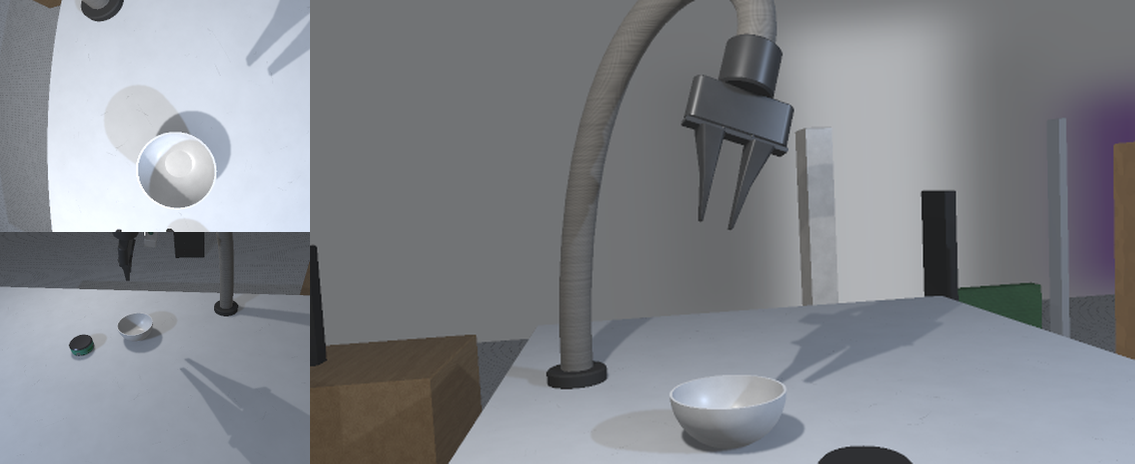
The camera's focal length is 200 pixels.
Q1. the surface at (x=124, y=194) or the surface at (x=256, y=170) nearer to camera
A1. The surface at (x=256, y=170).

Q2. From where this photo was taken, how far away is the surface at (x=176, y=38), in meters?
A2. Estimated at 0.347 m.

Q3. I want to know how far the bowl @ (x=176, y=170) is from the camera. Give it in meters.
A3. The depth is 0.355 m.

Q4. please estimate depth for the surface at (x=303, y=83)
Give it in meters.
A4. Approximately 0.300 m.

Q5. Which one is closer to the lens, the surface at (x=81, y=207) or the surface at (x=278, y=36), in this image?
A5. Closer: the surface at (x=278, y=36)

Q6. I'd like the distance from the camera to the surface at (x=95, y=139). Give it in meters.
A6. Close to 0.391 m.

